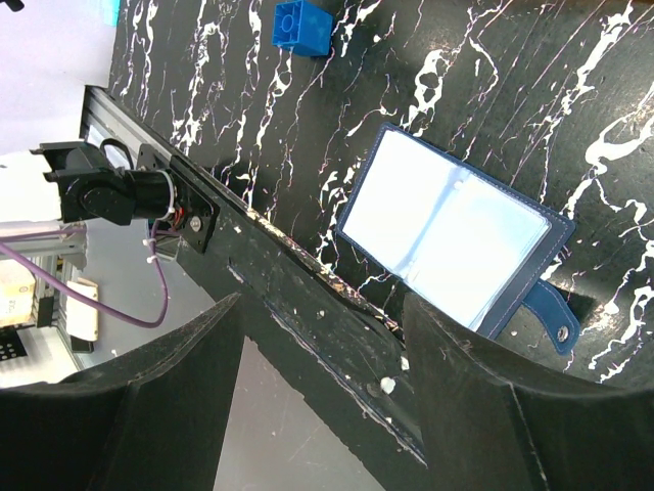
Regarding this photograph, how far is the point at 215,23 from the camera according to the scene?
1.480 ft

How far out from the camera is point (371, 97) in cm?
33.0

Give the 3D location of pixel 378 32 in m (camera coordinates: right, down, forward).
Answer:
(0.041, -0.175, 0.320)

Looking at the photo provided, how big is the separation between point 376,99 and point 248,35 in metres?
0.18

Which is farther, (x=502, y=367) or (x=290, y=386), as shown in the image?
(x=290, y=386)

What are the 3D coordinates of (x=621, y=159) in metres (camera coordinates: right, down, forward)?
(0.169, -0.052, 0.228)

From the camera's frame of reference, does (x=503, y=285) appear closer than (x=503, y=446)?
No

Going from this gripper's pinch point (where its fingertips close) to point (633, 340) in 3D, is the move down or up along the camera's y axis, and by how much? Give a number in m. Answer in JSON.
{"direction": "down", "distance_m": 0.033}

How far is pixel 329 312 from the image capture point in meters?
0.39

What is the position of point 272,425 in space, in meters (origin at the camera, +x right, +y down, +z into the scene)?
(-0.063, 0.199, 0.453)

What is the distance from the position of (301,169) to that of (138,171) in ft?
0.77

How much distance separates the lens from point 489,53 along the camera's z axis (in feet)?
0.88

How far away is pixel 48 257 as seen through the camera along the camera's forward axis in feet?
2.87

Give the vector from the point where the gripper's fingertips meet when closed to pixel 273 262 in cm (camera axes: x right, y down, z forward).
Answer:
(-5.7, -0.6, 28.1)

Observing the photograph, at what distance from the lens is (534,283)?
0.857 ft

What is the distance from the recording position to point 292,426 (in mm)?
431

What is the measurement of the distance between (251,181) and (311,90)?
0.12 m

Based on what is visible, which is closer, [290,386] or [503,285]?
[503,285]

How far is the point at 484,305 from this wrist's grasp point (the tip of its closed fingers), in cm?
16.9

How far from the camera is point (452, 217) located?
0.29 meters

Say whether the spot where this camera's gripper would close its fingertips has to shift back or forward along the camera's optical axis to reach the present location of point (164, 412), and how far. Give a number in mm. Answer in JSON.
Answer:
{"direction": "back", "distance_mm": 73}

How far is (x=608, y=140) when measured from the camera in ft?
0.76

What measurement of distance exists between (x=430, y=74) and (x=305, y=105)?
0.13m

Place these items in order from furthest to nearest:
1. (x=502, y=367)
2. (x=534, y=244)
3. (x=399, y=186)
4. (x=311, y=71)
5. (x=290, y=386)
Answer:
(x=290, y=386)
(x=311, y=71)
(x=399, y=186)
(x=534, y=244)
(x=502, y=367)

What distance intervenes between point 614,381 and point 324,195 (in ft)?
0.84

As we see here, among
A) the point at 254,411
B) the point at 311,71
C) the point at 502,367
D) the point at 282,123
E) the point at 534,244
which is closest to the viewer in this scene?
the point at 502,367

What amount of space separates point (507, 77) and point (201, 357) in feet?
0.86
